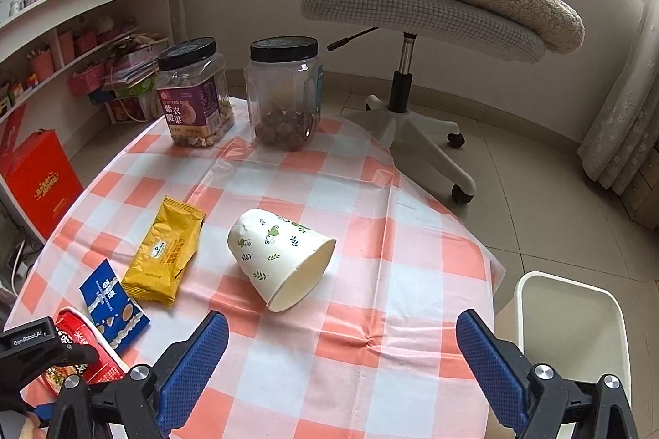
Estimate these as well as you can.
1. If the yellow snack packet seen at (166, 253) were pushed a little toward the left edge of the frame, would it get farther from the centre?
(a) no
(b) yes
b
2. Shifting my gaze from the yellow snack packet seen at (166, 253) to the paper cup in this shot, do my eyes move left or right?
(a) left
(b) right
b
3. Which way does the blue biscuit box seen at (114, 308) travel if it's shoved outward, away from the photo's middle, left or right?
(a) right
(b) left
b
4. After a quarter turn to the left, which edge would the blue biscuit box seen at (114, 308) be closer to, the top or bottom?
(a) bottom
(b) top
a
